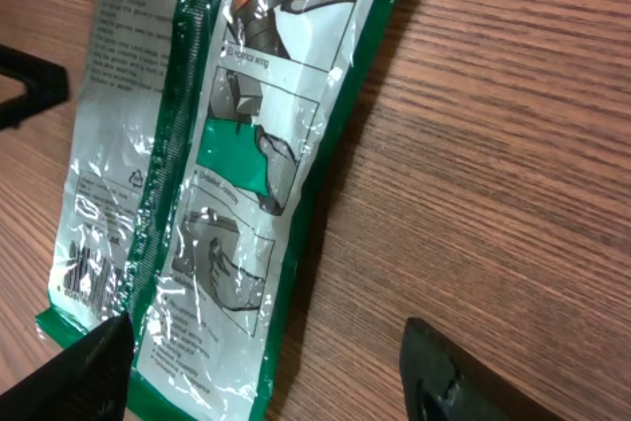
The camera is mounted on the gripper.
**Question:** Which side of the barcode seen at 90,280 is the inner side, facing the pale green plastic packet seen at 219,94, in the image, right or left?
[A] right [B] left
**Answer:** A

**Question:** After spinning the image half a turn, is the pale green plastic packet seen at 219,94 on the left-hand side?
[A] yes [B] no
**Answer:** B

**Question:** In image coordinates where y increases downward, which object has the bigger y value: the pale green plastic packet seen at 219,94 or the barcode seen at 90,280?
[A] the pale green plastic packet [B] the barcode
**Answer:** B

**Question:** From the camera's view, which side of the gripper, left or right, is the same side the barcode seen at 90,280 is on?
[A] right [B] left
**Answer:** B

